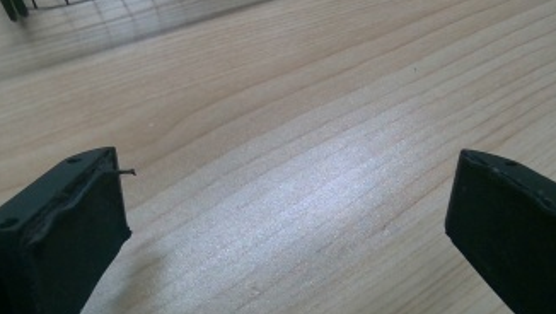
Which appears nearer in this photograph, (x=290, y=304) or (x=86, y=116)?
(x=290, y=304)

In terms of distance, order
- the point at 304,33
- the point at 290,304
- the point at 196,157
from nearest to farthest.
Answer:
the point at 290,304 → the point at 196,157 → the point at 304,33

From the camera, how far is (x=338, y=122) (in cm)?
16.0

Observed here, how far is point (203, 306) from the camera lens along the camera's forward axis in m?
0.115

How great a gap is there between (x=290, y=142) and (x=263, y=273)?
54 millimetres

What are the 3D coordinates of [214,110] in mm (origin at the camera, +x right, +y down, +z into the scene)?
(-27, -20, 156)

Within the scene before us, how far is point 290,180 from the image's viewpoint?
143 mm

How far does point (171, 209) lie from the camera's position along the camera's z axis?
5.13 inches

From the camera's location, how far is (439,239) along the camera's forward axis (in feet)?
0.448

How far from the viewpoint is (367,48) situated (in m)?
0.187

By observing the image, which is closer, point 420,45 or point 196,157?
point 196,157

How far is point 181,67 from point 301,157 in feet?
0.224

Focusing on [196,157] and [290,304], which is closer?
[290,304]

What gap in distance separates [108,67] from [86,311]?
102 millimetres

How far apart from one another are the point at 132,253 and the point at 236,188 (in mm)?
43

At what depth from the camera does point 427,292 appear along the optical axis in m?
0.126

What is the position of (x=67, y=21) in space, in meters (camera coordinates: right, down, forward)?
(-0.099, -0.064, 0.171)

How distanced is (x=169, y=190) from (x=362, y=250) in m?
0.073

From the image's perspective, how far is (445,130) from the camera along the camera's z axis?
165 mm

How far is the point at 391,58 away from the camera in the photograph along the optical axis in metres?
0.185

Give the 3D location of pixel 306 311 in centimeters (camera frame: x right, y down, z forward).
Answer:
(0.9, 5.0, 11.7)

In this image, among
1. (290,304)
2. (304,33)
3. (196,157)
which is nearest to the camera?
(290,304)
